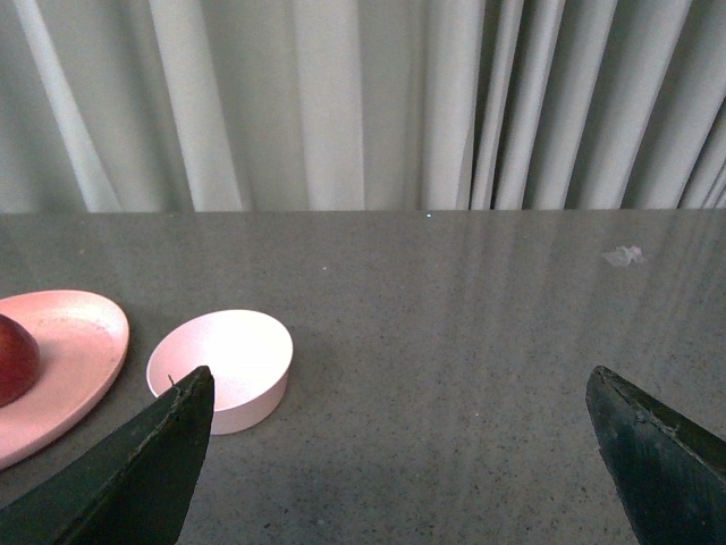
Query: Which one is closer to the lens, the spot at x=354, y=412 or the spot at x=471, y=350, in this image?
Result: The spot at x=354, y=412.
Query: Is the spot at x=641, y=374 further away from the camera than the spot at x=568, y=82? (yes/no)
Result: No.
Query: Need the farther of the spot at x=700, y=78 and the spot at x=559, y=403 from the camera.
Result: The spot at x=700, y=78.
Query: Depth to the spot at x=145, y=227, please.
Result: About 68.2 centimeters.
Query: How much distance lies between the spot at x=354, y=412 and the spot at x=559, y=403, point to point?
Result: About 18.0 centimeters.
